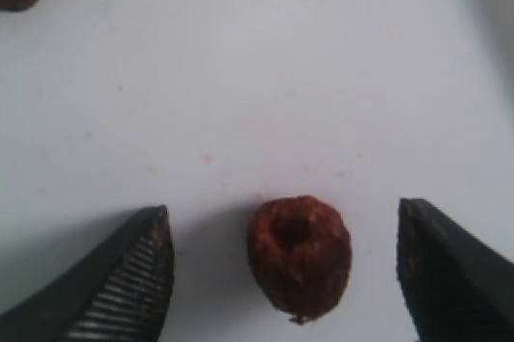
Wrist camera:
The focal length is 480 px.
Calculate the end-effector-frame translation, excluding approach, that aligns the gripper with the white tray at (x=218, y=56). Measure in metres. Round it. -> 0.02 m to the left and 0.04 m up
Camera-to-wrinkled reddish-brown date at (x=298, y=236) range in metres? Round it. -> About 0.11 m
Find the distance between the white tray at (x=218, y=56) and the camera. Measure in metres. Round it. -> About 0.12 m
